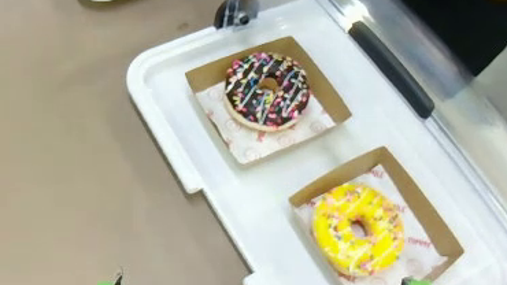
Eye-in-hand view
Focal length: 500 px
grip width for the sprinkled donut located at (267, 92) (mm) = 91
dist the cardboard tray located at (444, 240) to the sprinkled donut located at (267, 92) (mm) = 243
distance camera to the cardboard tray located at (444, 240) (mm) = 479
